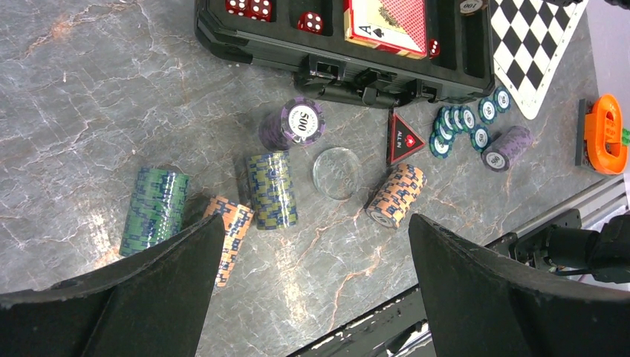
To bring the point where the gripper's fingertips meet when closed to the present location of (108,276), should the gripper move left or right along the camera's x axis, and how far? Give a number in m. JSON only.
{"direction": "left", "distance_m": 0.050}

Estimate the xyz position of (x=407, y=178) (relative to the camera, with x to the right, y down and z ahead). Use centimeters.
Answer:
(9.6, -0.1, 35.2)

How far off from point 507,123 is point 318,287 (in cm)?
38.6

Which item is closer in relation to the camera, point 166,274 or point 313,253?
point 166,274

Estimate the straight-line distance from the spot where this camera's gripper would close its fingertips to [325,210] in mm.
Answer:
198

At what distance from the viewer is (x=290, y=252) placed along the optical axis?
1.072 ft

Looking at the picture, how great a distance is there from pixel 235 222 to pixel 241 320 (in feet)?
0.352

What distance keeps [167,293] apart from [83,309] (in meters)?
0.034

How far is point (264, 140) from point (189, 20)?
0.125m

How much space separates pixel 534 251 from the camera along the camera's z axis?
0.498 metres

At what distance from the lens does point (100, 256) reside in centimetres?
25.3

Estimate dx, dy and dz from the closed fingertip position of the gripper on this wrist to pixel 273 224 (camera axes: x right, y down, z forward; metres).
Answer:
(-0.040, 0.021, 0.134)

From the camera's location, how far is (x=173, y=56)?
280mm

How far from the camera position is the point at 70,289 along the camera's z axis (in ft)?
0.216

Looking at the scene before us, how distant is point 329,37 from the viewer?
27.6 cm

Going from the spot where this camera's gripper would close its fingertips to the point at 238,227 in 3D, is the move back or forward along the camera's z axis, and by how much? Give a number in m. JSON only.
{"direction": "forward", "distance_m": 0.116}

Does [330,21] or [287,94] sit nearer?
[330,21]

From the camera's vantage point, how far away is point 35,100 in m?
0.237

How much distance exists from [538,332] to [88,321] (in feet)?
0.284

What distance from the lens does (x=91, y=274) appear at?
8.0 cm

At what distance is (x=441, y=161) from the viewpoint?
0.427 metres

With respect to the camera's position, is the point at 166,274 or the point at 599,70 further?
the point at 599,70

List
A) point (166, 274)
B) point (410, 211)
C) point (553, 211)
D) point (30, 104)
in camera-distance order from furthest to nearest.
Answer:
point (553, 211)
point (410, 211)
point (30, 104)
point (166, 274)

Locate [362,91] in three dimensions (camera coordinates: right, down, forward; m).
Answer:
(0.042, -0.088, 0.320)

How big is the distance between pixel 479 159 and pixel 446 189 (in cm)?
7.9

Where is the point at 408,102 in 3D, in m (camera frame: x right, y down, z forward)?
(0.094, -0.083, 0.344)

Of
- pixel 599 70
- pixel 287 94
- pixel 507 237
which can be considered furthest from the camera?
pixel 599 70
